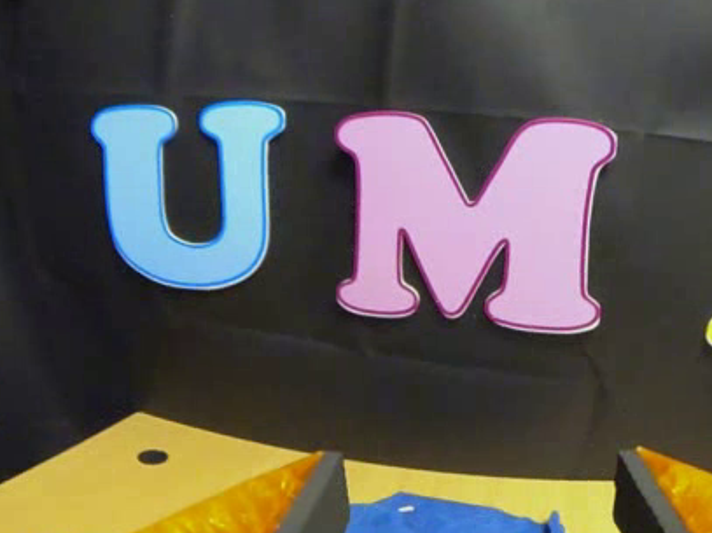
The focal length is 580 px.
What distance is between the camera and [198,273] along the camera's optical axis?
33.34 inches

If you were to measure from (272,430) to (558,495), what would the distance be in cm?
48.6

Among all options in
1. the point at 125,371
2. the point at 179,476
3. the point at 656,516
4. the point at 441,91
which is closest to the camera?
the point at 656,516

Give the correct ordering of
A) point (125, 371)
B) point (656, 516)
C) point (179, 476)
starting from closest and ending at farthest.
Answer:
point (656, 516)
point (179, 476)
point (125, 371)

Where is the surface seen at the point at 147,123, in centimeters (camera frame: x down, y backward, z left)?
(-24.1, -80.7, 33.2)

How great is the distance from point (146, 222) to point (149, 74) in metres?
0.27

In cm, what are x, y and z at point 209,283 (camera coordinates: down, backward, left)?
(3.3, -84.6, 22.8)

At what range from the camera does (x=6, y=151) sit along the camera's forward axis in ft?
3.05

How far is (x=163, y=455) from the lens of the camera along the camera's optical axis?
34.51 inches

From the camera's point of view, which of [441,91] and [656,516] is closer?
[656,516]

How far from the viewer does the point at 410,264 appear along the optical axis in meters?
0.75

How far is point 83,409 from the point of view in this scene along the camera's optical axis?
1.06m

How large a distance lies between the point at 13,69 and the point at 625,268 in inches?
44.64

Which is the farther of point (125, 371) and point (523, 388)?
point (125, 371)

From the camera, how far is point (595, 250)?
674 millimetres

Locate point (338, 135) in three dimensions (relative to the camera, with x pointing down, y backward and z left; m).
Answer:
(-0.200, -0.743, 0.027)

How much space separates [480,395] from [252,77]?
617mm

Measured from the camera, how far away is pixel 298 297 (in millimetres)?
819

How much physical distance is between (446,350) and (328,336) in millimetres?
177

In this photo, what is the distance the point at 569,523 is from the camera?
0.67 metres

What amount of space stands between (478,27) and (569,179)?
25.9 centimetres

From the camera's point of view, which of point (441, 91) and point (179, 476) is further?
point (179, 476)

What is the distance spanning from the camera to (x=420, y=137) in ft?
2.32
